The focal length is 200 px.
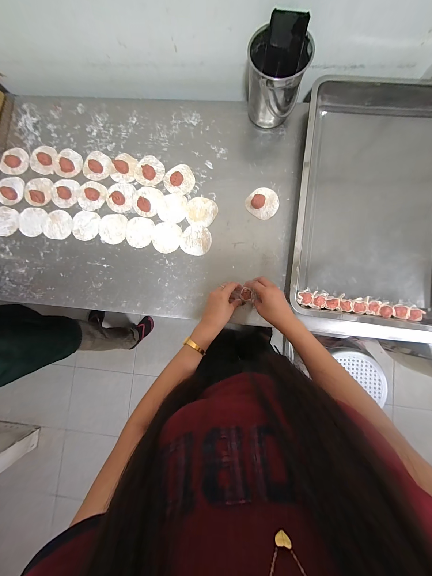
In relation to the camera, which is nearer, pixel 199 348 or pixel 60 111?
pixel 199 348

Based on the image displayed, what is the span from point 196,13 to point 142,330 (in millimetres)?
1273

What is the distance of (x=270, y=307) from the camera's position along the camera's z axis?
42.5 centimetres

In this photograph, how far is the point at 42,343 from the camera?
0.733 meters

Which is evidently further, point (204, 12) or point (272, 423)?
point (204, 12)

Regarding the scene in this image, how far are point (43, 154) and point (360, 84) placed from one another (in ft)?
2.887

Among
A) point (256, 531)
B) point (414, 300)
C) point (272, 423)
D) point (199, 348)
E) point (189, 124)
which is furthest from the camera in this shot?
point (189, 124)

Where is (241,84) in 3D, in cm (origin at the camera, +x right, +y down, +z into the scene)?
(6.8, -54.6, 54.7)

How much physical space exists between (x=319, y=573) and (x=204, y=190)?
61.3cm

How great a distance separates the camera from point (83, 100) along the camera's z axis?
1.931 feet

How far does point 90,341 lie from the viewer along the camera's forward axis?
2.996 feet

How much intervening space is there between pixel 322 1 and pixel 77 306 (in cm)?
86.7

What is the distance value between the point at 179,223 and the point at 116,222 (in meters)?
0.173

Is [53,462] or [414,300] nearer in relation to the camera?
[414,300]

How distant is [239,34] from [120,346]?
1193 mm

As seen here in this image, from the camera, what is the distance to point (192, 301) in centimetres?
52.8

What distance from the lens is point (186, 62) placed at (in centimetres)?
51.5

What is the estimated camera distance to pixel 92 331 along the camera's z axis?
0.908 m

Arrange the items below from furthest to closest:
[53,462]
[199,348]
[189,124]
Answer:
[53,462], [189,124], [199,348]

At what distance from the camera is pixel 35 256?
56.0 centimetres

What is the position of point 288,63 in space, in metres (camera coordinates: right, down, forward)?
(0.167, -0.515, 0.469)

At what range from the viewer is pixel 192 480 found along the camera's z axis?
163 millimetres

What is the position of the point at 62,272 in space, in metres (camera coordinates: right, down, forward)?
(-0.413, -0.043, 0.550)
